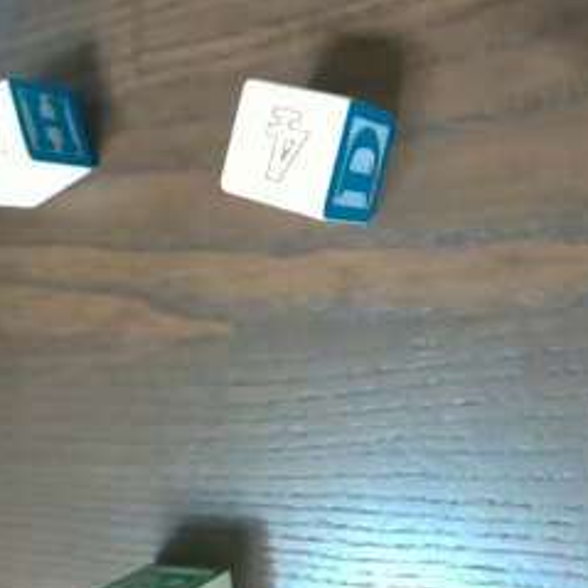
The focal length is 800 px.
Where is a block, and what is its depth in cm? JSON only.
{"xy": [308, 139], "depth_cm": 19.2}
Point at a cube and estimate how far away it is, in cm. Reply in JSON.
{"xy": [18, 134], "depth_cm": 24.3}
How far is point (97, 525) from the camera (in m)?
0.26
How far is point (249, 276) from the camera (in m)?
0.23
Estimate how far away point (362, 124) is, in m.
0.20
